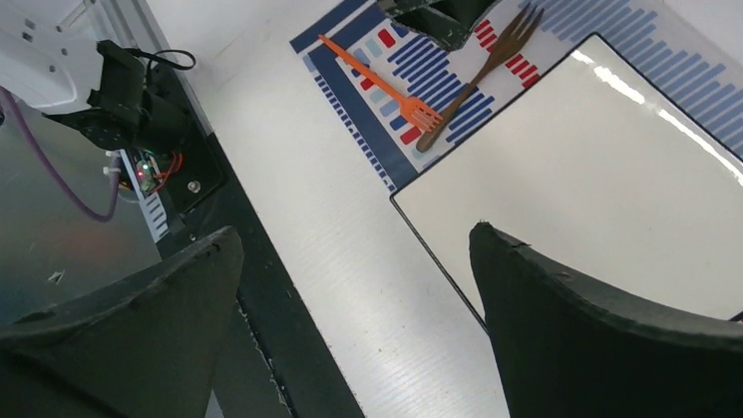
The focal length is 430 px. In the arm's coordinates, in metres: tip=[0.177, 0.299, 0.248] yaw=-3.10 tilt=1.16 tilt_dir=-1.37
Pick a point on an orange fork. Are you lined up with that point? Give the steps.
Orange fork: pixel (420, 114)
Where the gripper would land if it went straight down: (456, 266)
Error right in the image ≈ -0.027 m
Error up in the image ≈ 0.141 m
Image right, in the arm's axes = (cos(yaw), sin(yaw)) = (cos(-3.10), sin(-3.10)) = (-0.999, -0.042)
Image up, in the arm's axes = (-sin(yaw), cos(yaw)) = (0.042, -0.999)
Move = error right * image right + error up * image up = -0.027 * (-0.999, -0.042) + 0.141 * (0.042, -0.999) = (0.033, -0.140) m
Target = tip + move = (0.177, 0.299) + (0.033, -0.140) = (0.210, 0.159) m
Distance to move = sqrt(0.033^2 + (-0.140)^2) = 0.144 m
Lined up (within 0.02 m)? 0.144 >= 0.02, so no
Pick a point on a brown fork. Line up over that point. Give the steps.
Brown fork: pixel (517, 33)
Where the gripper would land if it went straight down: (456, 266)
Error right in the image ≈ 0.065 m
Error up in the image ≈ 0.204 m
Image right, in the arm's axes = (cos(yaw), sin(yaw)) = (cos(-3.10), sin(-3.10)) = (-0.999, -0.042)
Image up, in the arm's axes = (-sin(yaw), cos(yaw)) = (0.042, -0.999)
Move = error right * image right + error up * image up = 0.065 * (-0.999, -0.042) + 0.204 * (0.042, -0.999) = (-0.056, -0.207) m
Target = tip + move = (0.177, 0.299) + (-0.056, -0.207) = (0.121, 0.092) m
Distance to move = sqrt((-0.056)^2 + (-0.207)^2) = 0.214 m
Lined up to begin with (within 0.02 m)? 0.214 >= 0.02, so no
